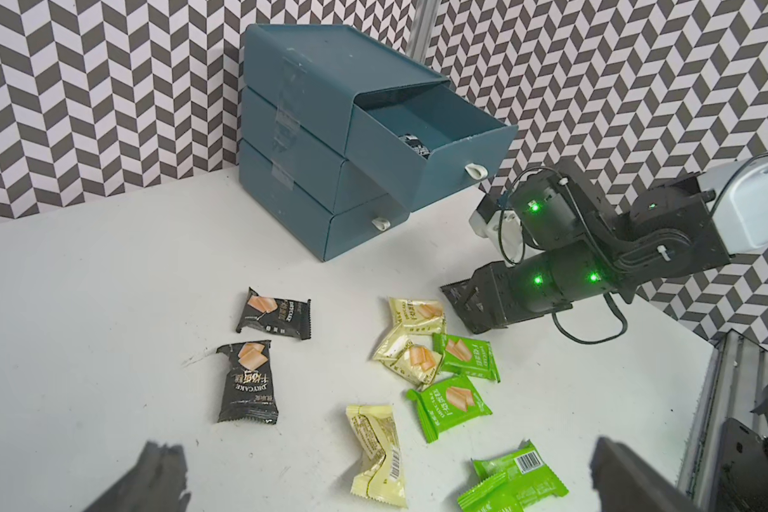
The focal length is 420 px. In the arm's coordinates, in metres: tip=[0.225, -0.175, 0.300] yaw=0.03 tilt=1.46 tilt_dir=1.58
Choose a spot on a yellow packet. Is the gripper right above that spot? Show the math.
Yellow packet: at (417, 313)
Spot straight below the gripper: below the picture
Error right in the picture ~ 0.131 m
Error up in the picture ~ 0.322 m
Picture right, in the arm's axes = (cos(yaw), sin(yaw)) = (cos(0.03), sin(0.03)) = (1.000, 0.030)
Picture up, in the arm's axes = (-sin(yaw), cos(yaw)) = (-0.030, 1.000)
Move = error right * picture right + error up * picture up = 0.131 * (1.000, 0.030) + 0.322 * (-0.030, 1.000) = (0.121, 0.326) m
Target = tip + move = (0.225, -0.175) + (0.121, 0.326) = (0.346, 0.151) m
Length of the move = sqrt(0.121**2 + 0.326**2) = 0.348 m
Lined up (within 0.02 m)? 0.348 >= 0.02, so no
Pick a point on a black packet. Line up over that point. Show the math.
Black packet: at (274, 316)
Spot straight below the gripper: below the picture
Error right in the picture ~ -0.040 m
Error up in the picture ~ 0.285 m
Picture right, in the arm's axes = (cos(yaw), sin(yaw)) = (cos(0.03), sin(0.03)) = (1.000, 0.030)
Picture up, in the arm's axes = (-sin(yaw), cos(yaw)) = (-0.030, 1.000)
Move = error right * picture right + error up * picture up = -0.040 * (1.000, 0.030) + 0.285 * (-0.030, 1.000) = (-0.049, 0.284) m
Target = tip + move = (0.225, -0.175) + (-0.049, 0.284) = (0.176, 0.109) m
Length of the move = sqrt((-0.049)**2 + 0.284**2) = 0.288 m
Lined up to begin with (within 0.02 m)? 0.288 >= 0.02, so no
